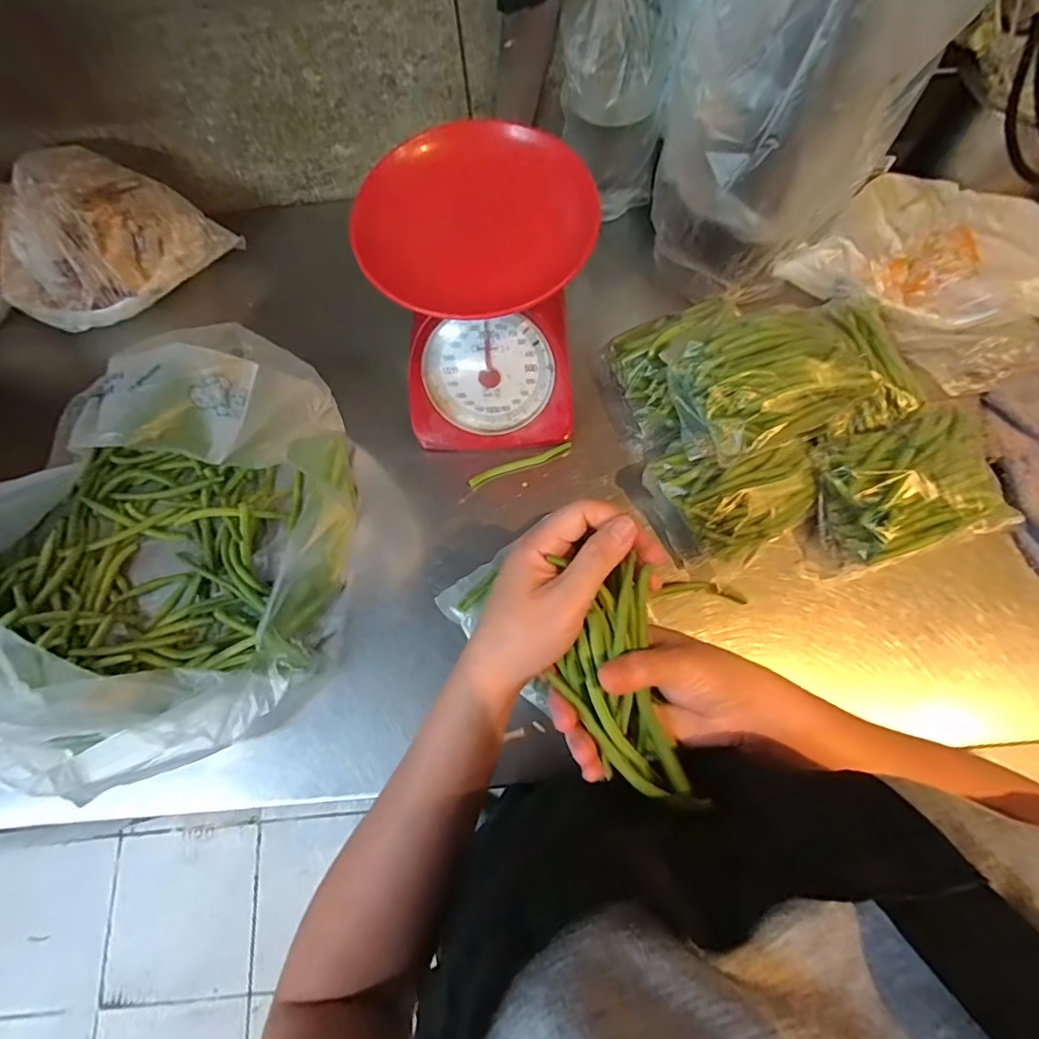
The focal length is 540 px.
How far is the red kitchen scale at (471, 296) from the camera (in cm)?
40.6
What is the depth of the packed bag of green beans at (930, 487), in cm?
41.0
